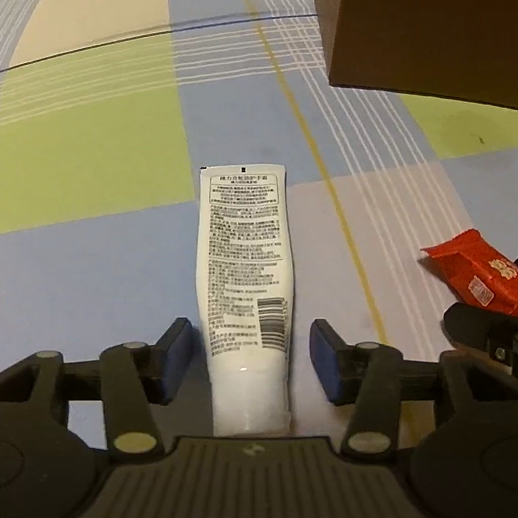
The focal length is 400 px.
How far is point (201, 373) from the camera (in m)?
0.155
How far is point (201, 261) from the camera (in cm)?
17.4
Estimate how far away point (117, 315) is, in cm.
17.1
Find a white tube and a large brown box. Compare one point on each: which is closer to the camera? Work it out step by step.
White tube: pixel (244, 269), depth: about 17.1 cm
Large brown box: pixel (423, 10), depth: about 19.1 cm
Compare the depths: 17.1 < 19.1
Closer to the camera: white tube
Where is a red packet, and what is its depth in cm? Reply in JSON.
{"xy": [479, 273], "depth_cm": 15.4}
